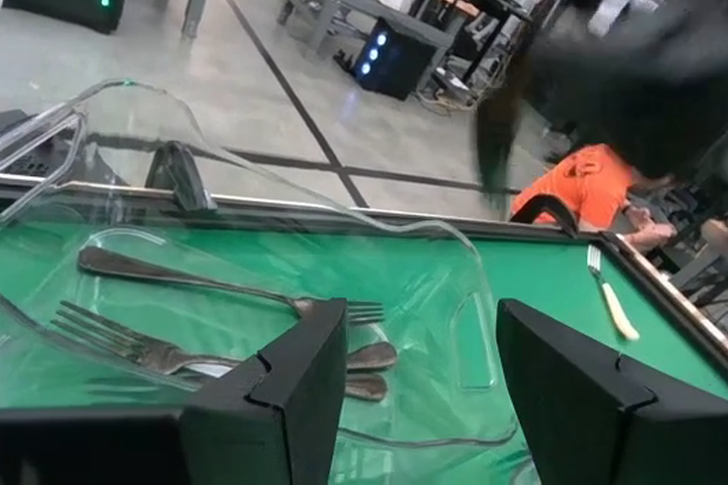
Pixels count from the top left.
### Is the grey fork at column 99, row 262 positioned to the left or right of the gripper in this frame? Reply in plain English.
To center on the grey fork at column 99, row 262, the arm must translate left.

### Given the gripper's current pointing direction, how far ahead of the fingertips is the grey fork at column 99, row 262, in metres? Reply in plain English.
Depth-wise, along the approach, the grey fork at column 99, row 262 lies in front of the fingers by 0.160 metres.

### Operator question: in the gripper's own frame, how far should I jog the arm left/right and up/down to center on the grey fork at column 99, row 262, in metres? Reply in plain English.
The sideways and vertical offset from the gripper's axis to the grey fork at column 99, row 262 is 0.188 metres left and 0.052 metres down.

